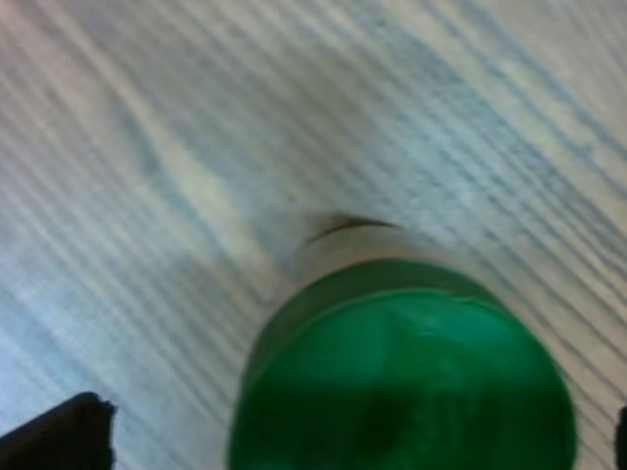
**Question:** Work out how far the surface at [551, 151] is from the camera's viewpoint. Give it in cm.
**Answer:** Its depth is about 17.0 centimeters.

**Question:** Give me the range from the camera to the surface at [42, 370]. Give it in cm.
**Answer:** I'd estimate 18.1 centimeters.

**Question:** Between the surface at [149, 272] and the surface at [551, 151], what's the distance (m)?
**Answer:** About 0.139 meters.

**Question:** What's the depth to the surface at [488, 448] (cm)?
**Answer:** It's about 8.9 centimeters away.

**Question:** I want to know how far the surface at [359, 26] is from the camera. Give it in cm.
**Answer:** About 16.5 centimeters from the camera.

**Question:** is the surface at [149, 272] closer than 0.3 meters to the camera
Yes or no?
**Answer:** Yes.

